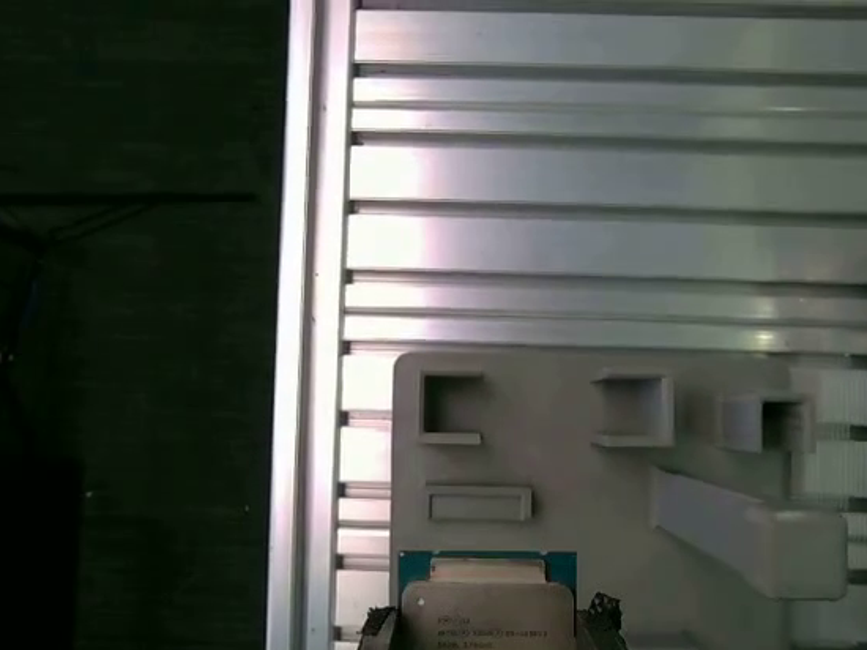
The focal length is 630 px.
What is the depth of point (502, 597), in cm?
15.2
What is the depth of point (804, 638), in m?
0.34
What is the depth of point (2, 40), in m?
1.24
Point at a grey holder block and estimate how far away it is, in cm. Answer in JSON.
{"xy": [788, 552], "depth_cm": 19.9}
